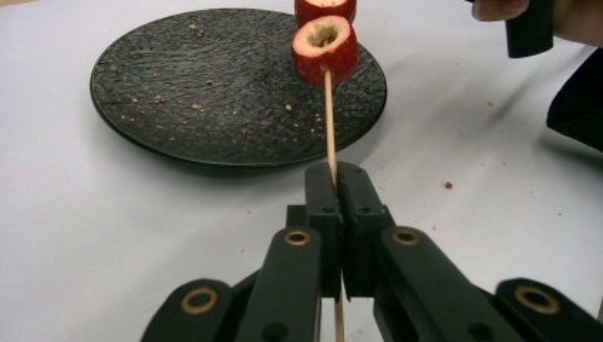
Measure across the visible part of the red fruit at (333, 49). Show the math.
Real size ~ 2.9 cm
Endpoints: (293, 58), (357, 45)
Size in the image = sqrt((357 - 293)**2 + (58 - 45)**2) = 65 px
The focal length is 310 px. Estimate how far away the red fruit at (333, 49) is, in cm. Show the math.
Depth = focal length * real size / size in the image = 310 * 2.9 / 65 = 13.8 cm
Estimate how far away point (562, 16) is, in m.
0.205
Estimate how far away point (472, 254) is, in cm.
16.8
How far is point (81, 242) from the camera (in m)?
0.150
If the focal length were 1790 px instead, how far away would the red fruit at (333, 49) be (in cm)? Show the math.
Depth = focal length * real size / size in the image = 1790 * 2.9 / 65 = 79.9 cm
